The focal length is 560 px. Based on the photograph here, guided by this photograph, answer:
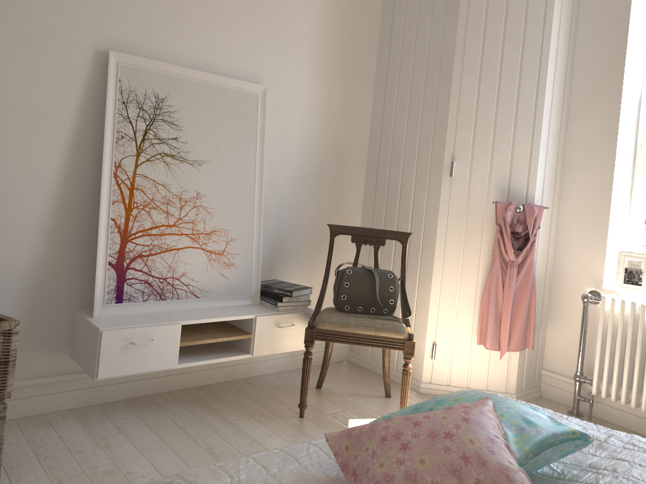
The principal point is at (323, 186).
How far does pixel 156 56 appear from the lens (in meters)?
2.64

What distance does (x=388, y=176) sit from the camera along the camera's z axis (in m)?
3.45

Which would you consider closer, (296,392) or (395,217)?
(296,392)

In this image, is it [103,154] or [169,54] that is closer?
[103,154]

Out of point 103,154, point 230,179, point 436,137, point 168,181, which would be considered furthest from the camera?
point 436,137

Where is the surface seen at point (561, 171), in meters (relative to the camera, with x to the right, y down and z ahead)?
(1.39, -0.09, 3.26)

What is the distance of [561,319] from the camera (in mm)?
3213

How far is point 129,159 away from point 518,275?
2.11 m

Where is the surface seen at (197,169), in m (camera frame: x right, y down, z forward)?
(-0.61, -0.08, 2.73)

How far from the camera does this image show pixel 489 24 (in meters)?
3.11

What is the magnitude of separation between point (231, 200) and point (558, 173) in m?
1.89

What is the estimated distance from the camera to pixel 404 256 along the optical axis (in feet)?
9.99

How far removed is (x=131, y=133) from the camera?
99.2 inches

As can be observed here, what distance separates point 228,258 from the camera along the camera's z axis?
2.82m

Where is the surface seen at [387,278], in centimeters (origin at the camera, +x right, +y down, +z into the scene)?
(32, 46, 277)

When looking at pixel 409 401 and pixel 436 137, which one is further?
pixel 436 137

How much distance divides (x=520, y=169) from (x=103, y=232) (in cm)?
218

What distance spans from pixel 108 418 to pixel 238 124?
4.91ft

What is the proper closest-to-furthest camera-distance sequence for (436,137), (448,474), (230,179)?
(448,474), (230,179), (436,137)

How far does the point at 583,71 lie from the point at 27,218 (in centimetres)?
299

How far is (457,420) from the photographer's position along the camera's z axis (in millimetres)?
1089

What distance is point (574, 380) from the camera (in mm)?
3113

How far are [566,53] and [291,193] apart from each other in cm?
178
